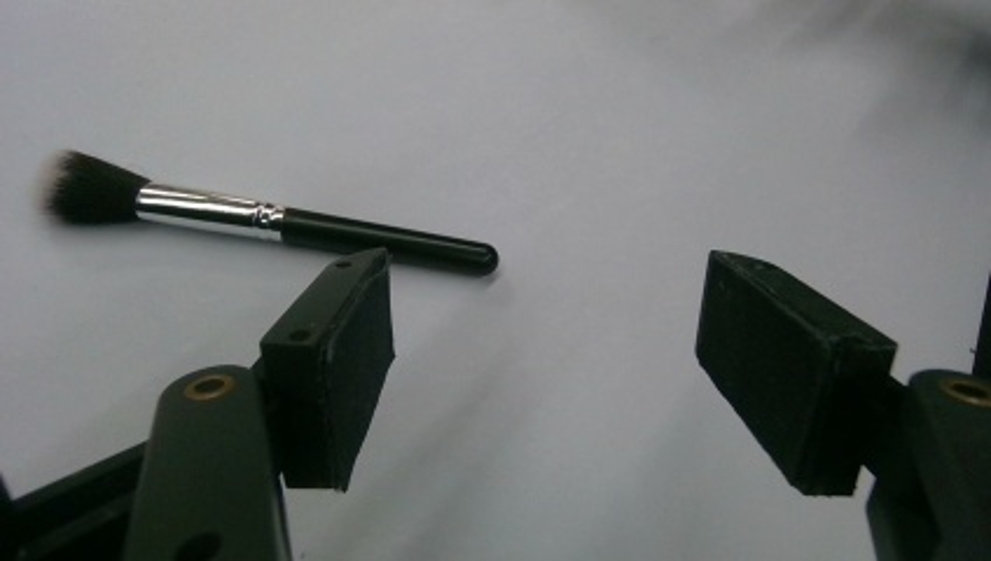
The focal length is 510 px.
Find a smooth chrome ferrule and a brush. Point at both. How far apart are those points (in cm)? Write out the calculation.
Smooth chrome ferrule: at (209, 211), depth ≈ 17.2 cm
Brush: at (101, 192), depth ≈ 16.7 cm
Offset in the image plane ≈ 3.3 cm
Depth offset = 17.2 − 16.7 = 0.5 cm
Total distance = √(offset in the image plane² + depth offset²) = √(3.3² + 0.5²) = 3.3 cm
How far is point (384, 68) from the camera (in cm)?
24.2
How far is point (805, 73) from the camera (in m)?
0.309
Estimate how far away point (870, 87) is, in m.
0.313
